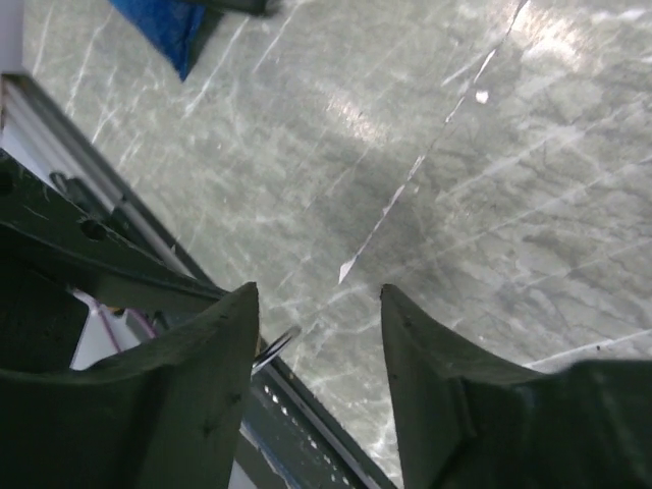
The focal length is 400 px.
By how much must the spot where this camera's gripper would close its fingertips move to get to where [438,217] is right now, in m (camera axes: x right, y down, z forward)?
(0.067, -0.033, 0.086)

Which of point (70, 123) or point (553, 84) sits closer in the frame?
point (553, 84)

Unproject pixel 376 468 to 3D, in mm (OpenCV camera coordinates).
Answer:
(34, 179, 315)

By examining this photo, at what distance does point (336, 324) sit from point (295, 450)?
5.76 inches

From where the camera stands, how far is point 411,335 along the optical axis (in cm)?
9.5

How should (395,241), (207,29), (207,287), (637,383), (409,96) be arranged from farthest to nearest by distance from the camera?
(207,29)
(395,241)
(409,96)
(207,287)
(637,383)

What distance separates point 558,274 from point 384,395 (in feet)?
0.49

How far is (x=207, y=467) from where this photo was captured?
0.09m

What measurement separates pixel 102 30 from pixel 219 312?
1.322 ft

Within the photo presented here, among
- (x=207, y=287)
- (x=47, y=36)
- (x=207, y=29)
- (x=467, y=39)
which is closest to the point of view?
(x=207, y=287)

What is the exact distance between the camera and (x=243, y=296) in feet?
0.41

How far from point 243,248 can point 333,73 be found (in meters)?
0.16

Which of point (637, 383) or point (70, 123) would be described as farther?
point (70, 123)

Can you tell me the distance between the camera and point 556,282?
207mm

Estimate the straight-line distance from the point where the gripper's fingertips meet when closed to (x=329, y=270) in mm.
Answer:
143

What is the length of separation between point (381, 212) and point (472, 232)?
58mm

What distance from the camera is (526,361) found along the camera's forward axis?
22.6cm

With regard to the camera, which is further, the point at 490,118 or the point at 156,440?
the point at 490,118

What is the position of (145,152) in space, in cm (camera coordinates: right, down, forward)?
(-18.5, -8.9, 39.2)

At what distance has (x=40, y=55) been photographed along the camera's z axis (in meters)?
0.47

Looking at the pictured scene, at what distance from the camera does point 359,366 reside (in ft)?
0.97

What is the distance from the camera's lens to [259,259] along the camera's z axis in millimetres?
333

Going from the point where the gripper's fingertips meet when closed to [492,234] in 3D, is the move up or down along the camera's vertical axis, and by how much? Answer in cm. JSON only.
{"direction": "up", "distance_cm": 2.3}

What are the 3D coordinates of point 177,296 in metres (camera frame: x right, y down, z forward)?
(-0.066, 0.023, 0.169)

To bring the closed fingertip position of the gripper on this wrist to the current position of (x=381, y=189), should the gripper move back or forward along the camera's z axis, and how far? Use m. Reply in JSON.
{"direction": "forward", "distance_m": 0.104}

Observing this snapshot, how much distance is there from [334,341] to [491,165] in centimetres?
17.1

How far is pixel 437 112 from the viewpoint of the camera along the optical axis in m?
0.22
